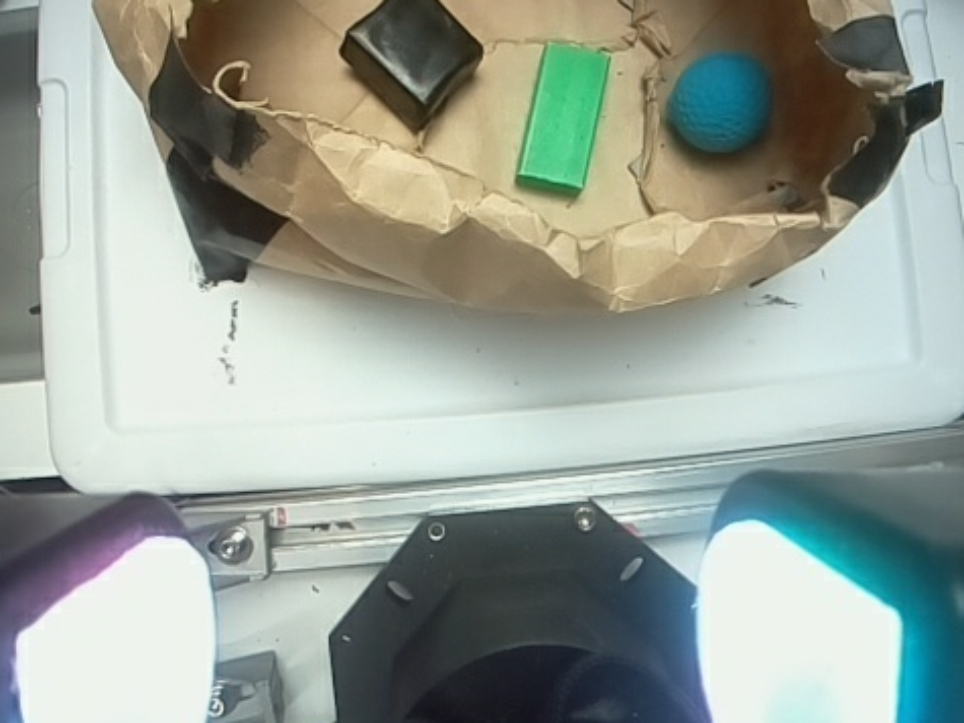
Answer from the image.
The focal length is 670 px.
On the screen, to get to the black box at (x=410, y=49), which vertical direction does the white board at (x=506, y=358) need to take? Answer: up
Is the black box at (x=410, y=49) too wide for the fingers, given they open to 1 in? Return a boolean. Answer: True
